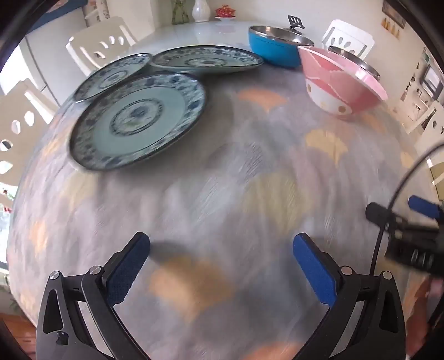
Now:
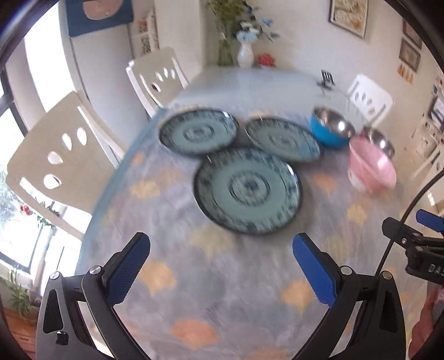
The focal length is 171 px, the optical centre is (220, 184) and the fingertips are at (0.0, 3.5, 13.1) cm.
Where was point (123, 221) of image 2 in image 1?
[31, 184]
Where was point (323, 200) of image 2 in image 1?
[254, 118]
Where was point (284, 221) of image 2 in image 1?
[164, 144]
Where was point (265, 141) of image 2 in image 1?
[178, 65]
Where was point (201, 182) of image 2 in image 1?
[86, 123]
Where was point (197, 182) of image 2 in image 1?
[79, 125]
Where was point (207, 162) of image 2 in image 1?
[98, 101]
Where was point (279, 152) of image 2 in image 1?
[193, 72]
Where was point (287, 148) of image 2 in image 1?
[206, 66]
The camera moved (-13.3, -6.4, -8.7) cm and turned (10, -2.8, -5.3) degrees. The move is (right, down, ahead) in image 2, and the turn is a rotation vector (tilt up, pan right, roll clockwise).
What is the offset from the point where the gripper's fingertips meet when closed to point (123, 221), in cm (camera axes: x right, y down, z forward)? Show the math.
Match in image 1: (31, 184)
Lens distortion: too large to triangulate
Depth by eye ≈ 24.0 cm
Right of the camera ≈ -15.7 cm
Down from the camera ≈ 5.9 cm
Offset = (right, down, depth) − fingertips = (-15.7, 5.9, 24.0) − (0.0, 3.5, 13.1) = (-15.7, 2.4, 10.9) cm
Between the fingers? no
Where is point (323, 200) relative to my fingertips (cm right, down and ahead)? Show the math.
Match in image 1: (254, 118)
Lens distortion: too large to triangulate
Depth by eye ≈ 26.1 cm
Right of the camera ≈ 18.2 cm
Down from the camera ≈ 2.7 cm
Offset = (right, down, depth) − fingertips = (18.2, 2.7, 26.1) − (0.0, 3.5, 13.1) = (18.2, -0.8, 13.0) cm
Between the fingers? no
